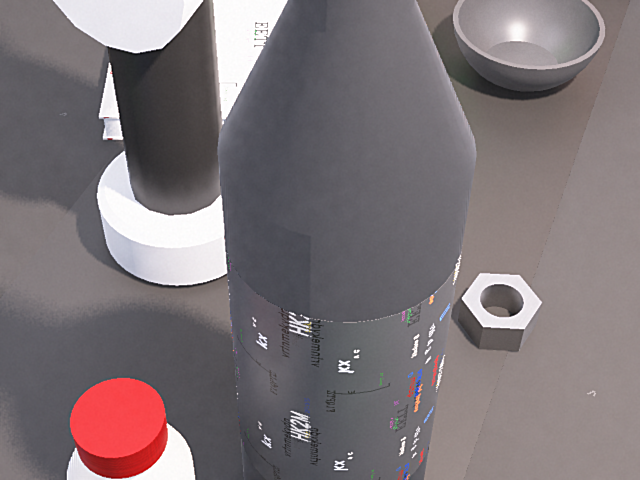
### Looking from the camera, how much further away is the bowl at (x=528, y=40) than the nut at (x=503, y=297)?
About 5.5 inches.

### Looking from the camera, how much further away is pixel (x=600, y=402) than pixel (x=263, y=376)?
About 4.9 inches.

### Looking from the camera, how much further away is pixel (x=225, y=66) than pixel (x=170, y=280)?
About 3.8 inches.

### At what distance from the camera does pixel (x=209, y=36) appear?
About 17.4 inches.

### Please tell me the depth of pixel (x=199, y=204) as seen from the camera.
About 19.7 inches.

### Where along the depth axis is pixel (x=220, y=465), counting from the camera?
About 17.8 inches.

